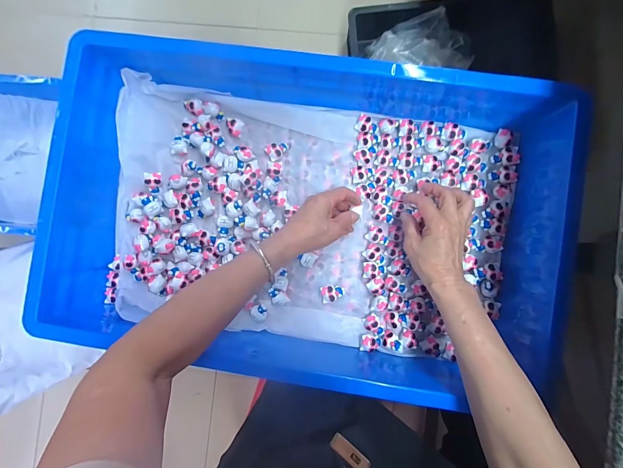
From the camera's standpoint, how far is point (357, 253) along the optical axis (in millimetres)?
447

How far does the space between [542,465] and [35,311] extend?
569mm

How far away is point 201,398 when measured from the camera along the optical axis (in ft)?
3.20

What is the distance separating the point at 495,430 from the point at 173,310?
0.33m

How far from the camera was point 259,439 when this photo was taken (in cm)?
40.9

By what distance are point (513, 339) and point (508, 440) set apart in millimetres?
183

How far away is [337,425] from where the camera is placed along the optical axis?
430mm

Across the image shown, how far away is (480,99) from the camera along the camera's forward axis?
1.387 ft

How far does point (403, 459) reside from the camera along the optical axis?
405 mm

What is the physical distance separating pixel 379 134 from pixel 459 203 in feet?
0.54

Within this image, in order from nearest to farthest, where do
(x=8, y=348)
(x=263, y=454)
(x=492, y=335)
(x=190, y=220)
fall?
1. (x=492, y=335)
2. (x=263, y=454)
3. (x=190, y=220)
4. (x=8, y=348)

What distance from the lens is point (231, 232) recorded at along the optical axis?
45.2 centimetres

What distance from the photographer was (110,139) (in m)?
0.44

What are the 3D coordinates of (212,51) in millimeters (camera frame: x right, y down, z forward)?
(-150, -275, 427)

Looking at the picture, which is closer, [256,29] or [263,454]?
[263,454]

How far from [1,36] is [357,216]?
1981 millimetres

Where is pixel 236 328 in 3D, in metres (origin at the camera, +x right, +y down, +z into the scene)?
(-0.113, 0.143, 0.430)

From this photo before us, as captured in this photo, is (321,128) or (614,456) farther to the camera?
(321,128)

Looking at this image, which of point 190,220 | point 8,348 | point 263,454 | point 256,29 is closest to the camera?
point 263,454

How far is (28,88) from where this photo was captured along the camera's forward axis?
77.9 cm

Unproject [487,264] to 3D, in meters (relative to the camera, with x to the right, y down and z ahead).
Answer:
(0.262, 0.046, 0.423)

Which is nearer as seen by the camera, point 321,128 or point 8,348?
point 321,128

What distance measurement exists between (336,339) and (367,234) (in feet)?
0.55
